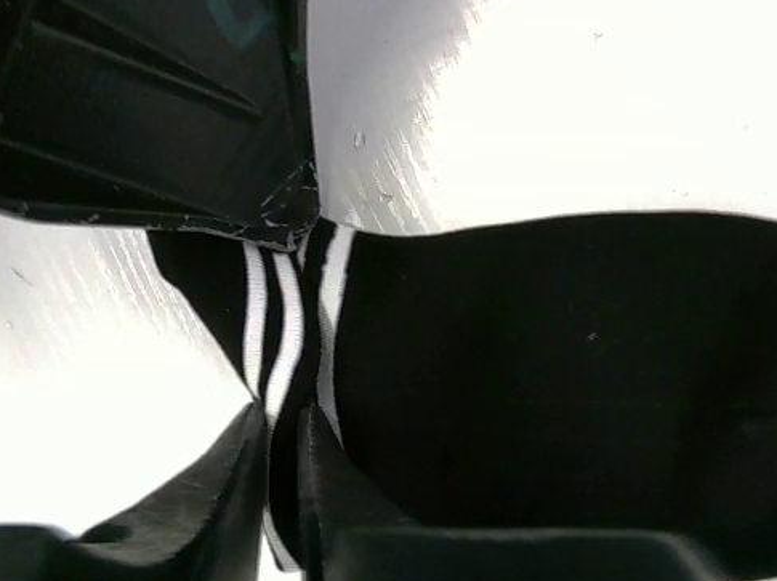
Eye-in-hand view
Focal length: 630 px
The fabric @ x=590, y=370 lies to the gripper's right.
